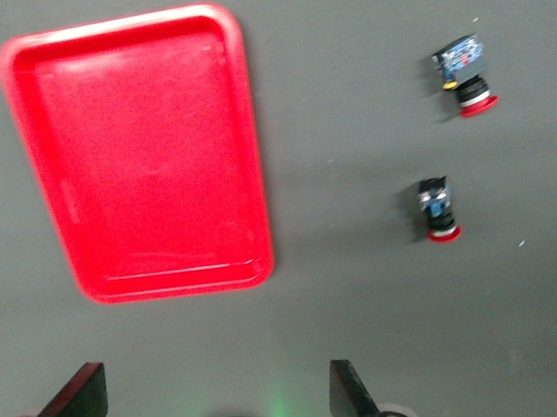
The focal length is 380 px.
The tray lies at roughly 18.4 inches from the camera.
The span of the tray from edge to edge is 10.5 inches.
